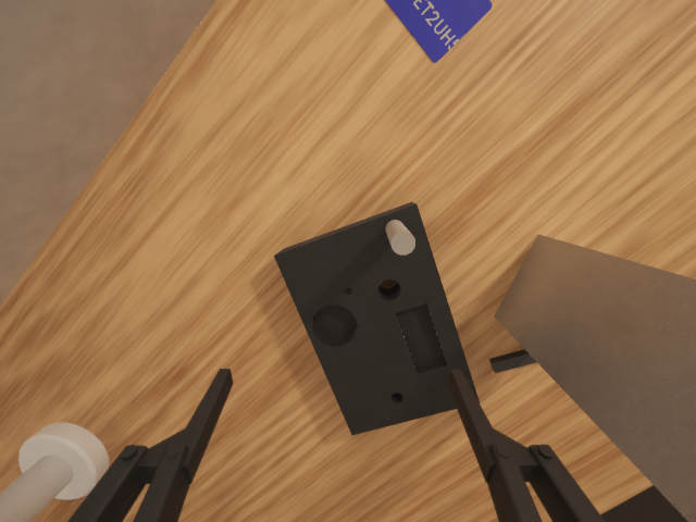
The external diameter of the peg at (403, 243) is 14 mm.
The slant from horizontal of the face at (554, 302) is 90 deg.
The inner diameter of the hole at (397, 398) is 11 mm.
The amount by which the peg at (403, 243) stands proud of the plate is 60 mm.
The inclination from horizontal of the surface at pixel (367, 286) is 0 deg.
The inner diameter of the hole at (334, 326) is 39 mm.
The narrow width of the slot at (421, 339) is 27 mm.
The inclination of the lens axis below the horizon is 75 deg.
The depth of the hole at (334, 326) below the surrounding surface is 11 mm.
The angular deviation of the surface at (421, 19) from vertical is 90 deg.
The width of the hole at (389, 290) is 18 mm.
